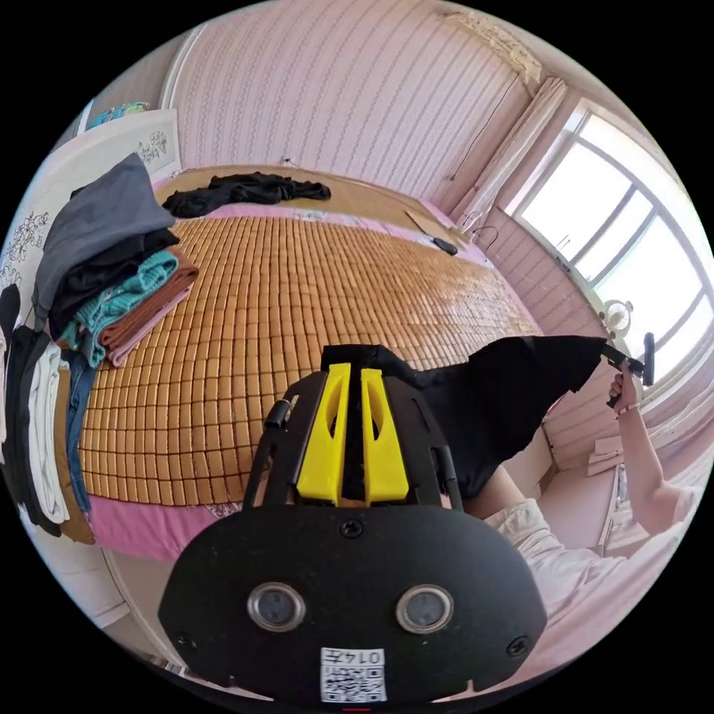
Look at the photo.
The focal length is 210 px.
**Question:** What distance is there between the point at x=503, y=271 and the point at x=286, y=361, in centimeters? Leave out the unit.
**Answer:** 221.9

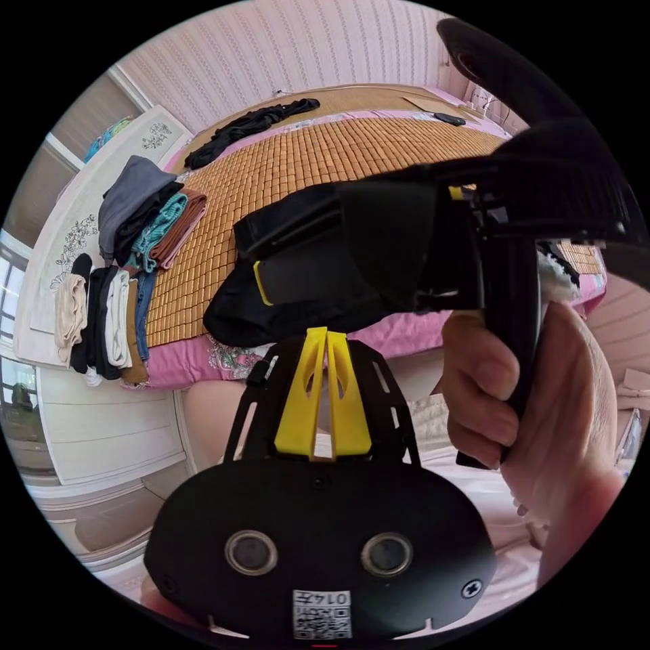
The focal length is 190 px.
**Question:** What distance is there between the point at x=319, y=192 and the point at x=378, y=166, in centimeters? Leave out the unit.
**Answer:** 24.2

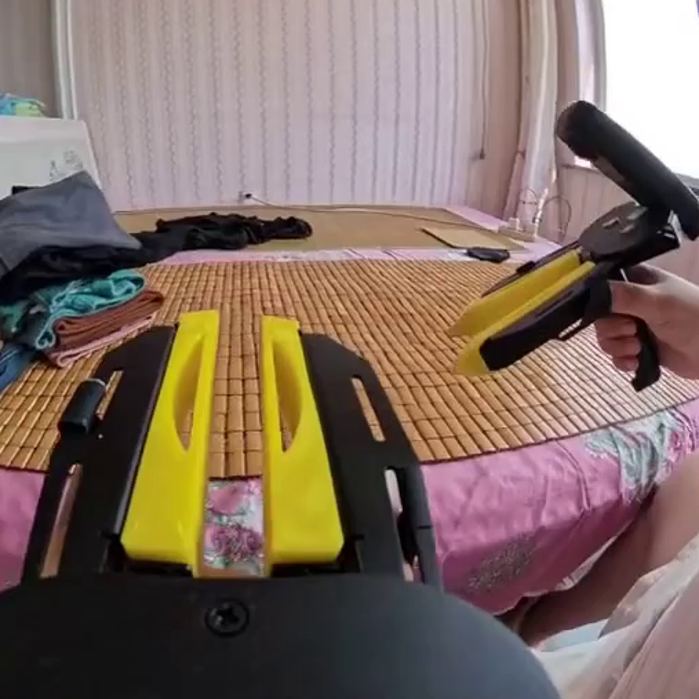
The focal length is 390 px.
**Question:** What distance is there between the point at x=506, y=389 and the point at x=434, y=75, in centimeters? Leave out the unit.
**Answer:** 233.4

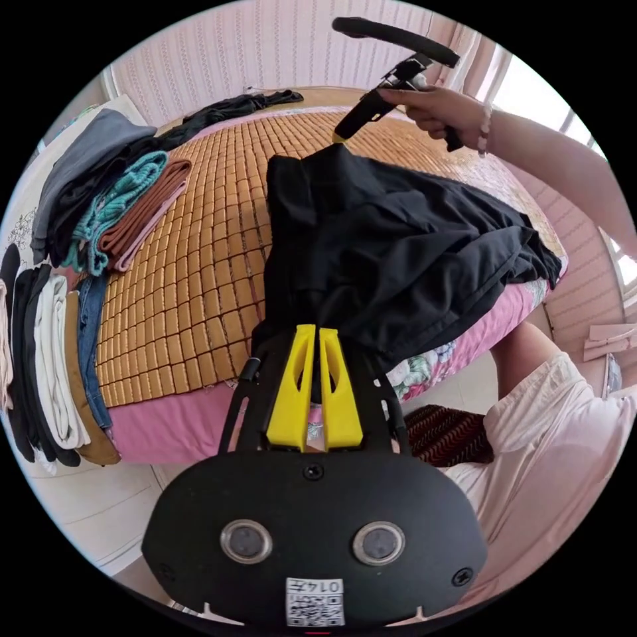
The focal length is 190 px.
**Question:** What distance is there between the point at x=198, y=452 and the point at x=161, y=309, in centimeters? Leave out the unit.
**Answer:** 23.8

